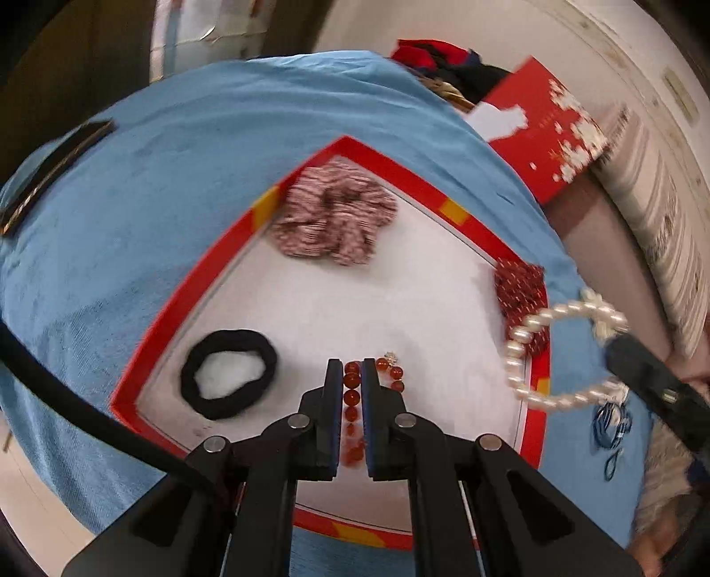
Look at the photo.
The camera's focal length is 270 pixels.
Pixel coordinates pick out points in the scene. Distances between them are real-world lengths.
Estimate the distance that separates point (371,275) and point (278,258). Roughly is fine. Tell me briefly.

About 6 centimetres.

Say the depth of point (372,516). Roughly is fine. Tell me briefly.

That's 11 centimetres.

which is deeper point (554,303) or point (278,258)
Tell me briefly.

Point (554,303) is farther.

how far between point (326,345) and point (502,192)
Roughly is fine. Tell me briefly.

They're about 39 centimetres apart.

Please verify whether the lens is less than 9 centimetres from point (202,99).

Nope.

